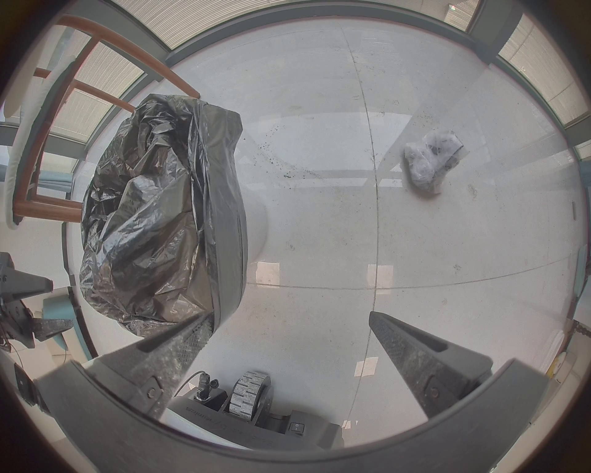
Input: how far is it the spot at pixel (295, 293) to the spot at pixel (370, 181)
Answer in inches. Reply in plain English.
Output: The distance from the spot at pixel (295, 293) to the spot at pixel (370, 181) is 10.5 in.
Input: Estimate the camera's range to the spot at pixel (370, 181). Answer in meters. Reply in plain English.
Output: Seen from the camera, the spot at pixel (370, 181) lies at a depth of 0.282 m.
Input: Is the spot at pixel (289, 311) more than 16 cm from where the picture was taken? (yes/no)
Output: yes
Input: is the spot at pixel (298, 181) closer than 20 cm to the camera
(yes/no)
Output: no
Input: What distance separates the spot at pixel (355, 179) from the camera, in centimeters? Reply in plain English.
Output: The distance between the lens and the spot at pixel (355, 179) is 28.7 cm.
